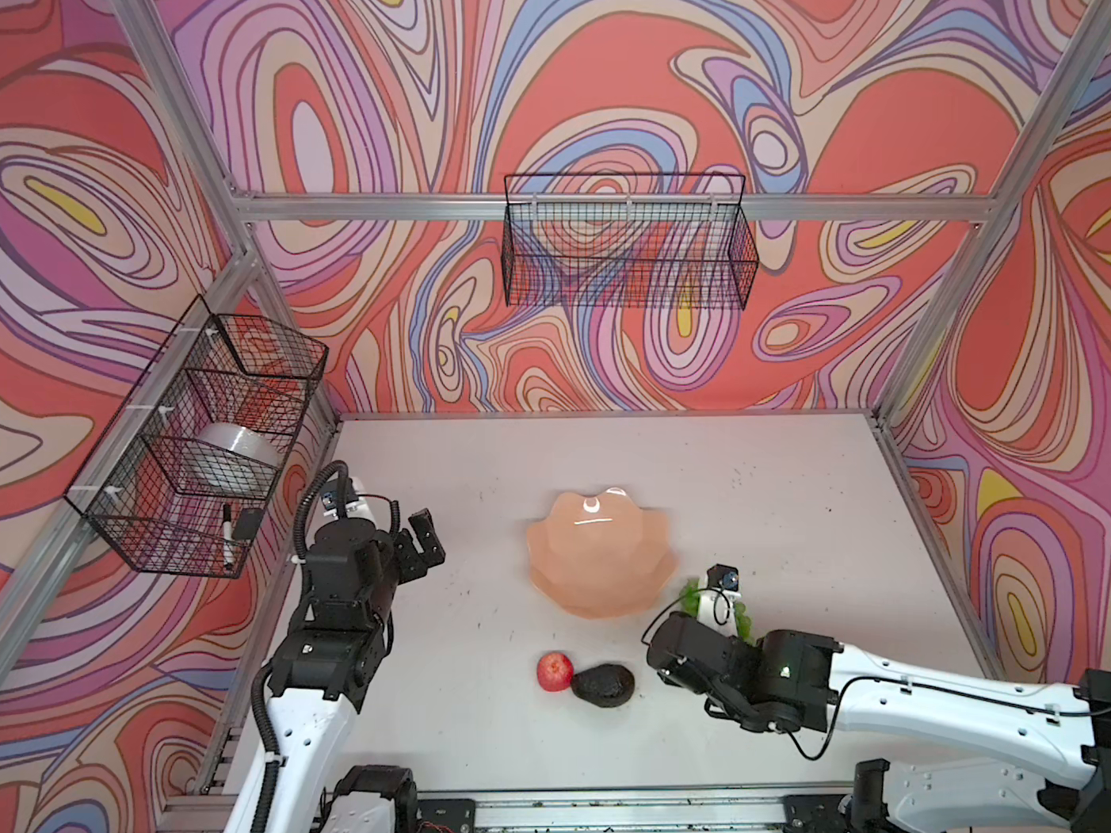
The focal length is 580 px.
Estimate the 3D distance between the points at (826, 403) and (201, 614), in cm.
123.4
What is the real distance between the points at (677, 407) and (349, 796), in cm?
93.5
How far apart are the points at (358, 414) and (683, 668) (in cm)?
97.0
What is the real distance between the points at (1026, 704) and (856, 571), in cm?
58.0
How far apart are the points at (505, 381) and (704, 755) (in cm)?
78.0
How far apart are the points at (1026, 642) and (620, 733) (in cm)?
63.2
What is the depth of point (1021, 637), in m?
0.900
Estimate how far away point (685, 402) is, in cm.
127.5
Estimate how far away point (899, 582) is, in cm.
99.5
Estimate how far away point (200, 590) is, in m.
0.857
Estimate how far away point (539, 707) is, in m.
0.849
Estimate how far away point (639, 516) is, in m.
1.028
